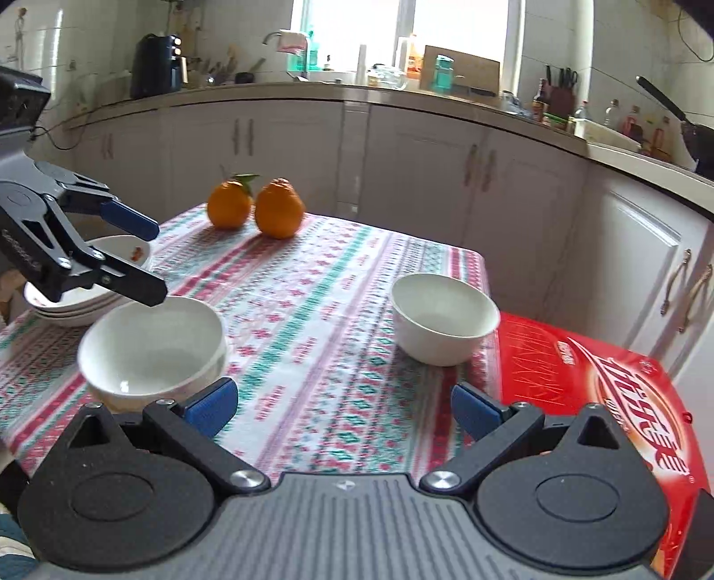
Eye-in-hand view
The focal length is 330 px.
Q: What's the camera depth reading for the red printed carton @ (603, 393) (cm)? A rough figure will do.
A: 30
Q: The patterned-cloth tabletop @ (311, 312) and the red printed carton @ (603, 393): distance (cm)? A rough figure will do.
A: 36
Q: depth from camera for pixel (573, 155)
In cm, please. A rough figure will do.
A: 82
